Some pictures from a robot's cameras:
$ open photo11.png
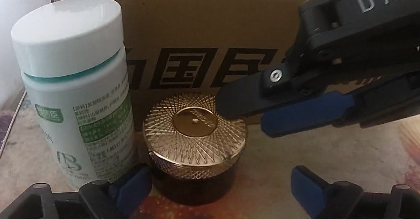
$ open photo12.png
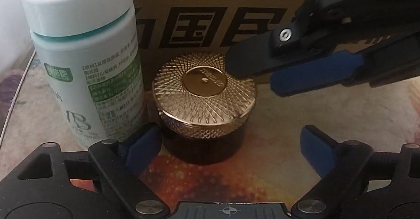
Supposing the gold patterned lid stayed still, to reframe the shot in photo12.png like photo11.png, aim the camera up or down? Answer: up
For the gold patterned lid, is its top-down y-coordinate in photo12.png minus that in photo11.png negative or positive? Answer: negative
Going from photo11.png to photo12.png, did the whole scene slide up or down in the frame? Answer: up
